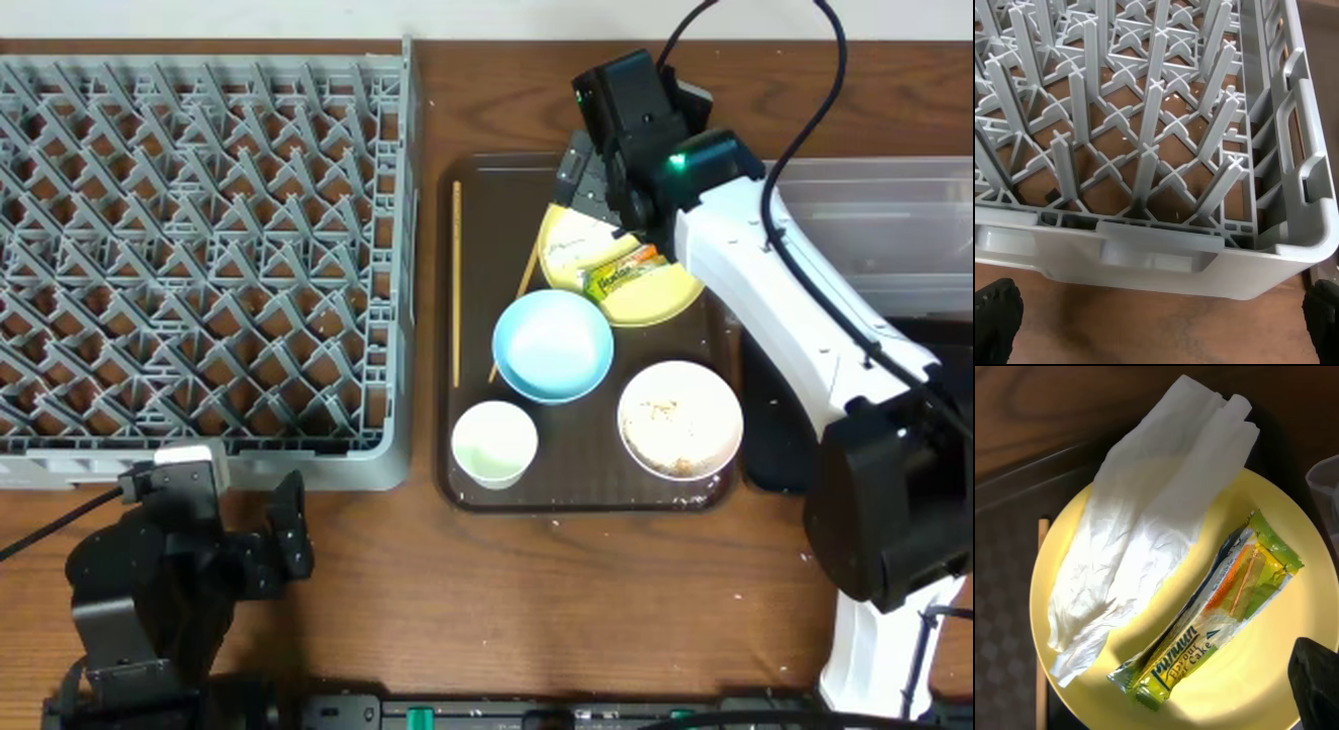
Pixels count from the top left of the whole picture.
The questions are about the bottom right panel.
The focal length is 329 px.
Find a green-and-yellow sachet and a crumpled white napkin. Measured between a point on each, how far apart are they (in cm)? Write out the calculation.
Green-and-yellow sachet: pixel (1218, 614), depth ≈ 20.0 cm
Crumpled white napkin: pixel (1137, 539), depth ≈ 19.8 cm
Gap in the image plane ≈ 6.7 cm
Depth gap = 20.0 - 19.8 = 0.2 cm
Total distance = √(gap in the image plane² + depth gap²) = √(6.7² + 0.2²) = 6.7 cm
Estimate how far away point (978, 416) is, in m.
0.26
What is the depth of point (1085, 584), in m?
0.21
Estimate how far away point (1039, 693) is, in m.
0.23
